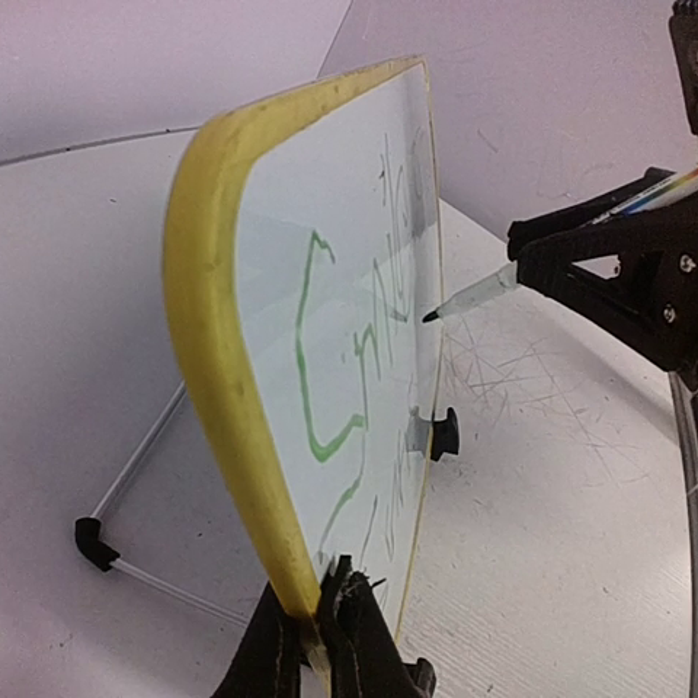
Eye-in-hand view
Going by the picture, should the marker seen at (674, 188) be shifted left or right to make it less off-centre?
left
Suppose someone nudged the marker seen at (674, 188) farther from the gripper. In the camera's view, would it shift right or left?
right
